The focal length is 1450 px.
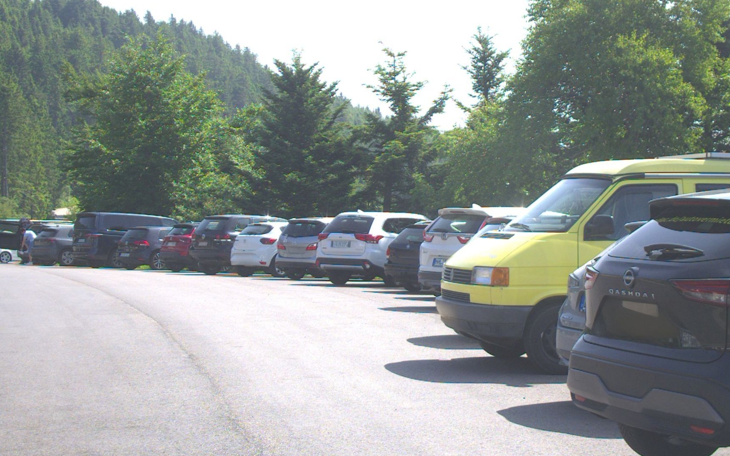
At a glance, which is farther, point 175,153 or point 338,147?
point 175,153

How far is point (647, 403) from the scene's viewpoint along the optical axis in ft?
23.7

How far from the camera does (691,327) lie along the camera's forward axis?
7.02 m

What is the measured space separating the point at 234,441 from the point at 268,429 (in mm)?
533

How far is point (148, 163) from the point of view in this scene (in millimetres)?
58934

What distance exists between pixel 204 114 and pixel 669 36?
1131 inches

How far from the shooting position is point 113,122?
69.6m

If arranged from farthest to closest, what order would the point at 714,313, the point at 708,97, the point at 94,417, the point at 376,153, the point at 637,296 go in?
the point at 376,153
the point at 708,97
the point at 94,417
the point at 637,296
the point at 714,313

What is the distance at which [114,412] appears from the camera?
1051 cm

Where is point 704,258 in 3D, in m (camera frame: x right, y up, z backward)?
(1.67, -0.15, -7.15)

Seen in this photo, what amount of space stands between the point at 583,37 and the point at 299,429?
85.0 ft

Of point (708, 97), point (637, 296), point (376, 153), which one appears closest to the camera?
point (637, 296)

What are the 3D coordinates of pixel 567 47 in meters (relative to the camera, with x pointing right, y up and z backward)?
(4.84, 4.29, -34.69)

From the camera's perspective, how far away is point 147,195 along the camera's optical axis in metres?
59.1

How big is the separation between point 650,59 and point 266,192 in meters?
22.1

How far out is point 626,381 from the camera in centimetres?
746

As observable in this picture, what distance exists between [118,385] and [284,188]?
42.4 metres

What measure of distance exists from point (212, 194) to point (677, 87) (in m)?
26.1

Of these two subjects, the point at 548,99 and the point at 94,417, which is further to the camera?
the point at 548,99

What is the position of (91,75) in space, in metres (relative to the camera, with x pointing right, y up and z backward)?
(-13.04, 7.22, -69.20)

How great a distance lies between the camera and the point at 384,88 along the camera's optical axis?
53981 mm

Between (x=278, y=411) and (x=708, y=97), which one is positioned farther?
(x=708, y=97)

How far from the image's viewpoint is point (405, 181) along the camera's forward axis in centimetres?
5232
